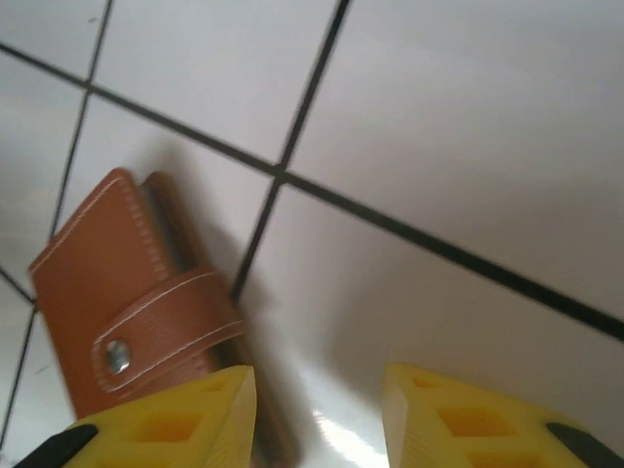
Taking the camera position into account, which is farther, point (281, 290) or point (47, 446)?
point (281, 290)

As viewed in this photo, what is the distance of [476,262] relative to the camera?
8.8 centimetres

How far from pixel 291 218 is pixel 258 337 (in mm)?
37

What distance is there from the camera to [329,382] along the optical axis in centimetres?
10.5

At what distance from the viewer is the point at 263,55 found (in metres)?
0.12

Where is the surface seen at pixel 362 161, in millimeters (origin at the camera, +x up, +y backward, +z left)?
(18, -101, -13)

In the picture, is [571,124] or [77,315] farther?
[77,315]

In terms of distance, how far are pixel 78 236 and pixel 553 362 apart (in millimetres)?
140

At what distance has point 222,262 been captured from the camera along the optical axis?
123 mm

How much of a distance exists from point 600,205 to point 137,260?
11.6cm

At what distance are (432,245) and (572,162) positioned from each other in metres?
0.03

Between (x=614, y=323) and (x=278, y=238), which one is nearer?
(x=614, y=323)

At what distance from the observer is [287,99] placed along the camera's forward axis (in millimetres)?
111

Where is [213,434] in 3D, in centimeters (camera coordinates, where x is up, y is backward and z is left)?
(-3.2, -6.1, 1.6)

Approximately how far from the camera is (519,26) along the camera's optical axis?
0.08m

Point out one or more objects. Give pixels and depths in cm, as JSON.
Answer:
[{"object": "card holder", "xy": [100, 285], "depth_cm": 12.5}]

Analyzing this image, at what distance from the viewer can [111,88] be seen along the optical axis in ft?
0.49

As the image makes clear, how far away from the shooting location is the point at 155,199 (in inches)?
5.14
